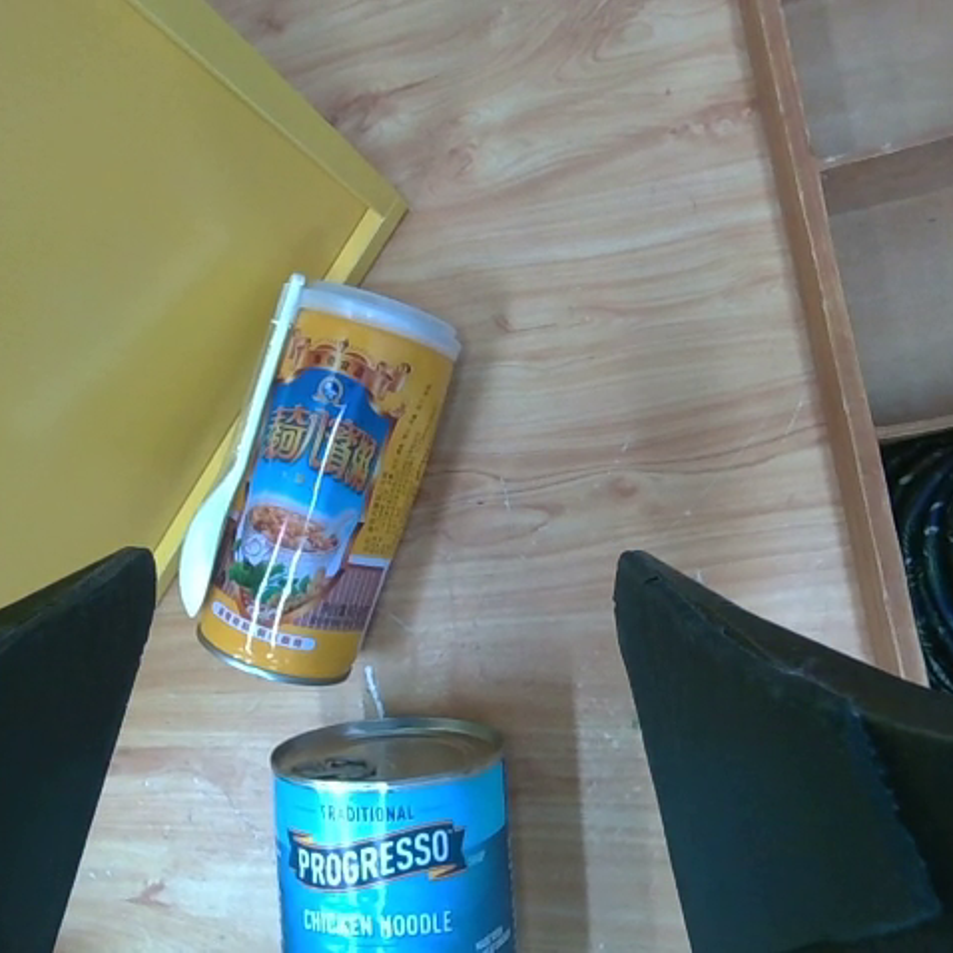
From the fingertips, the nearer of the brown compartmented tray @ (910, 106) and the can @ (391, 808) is the can.
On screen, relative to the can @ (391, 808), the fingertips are higher.
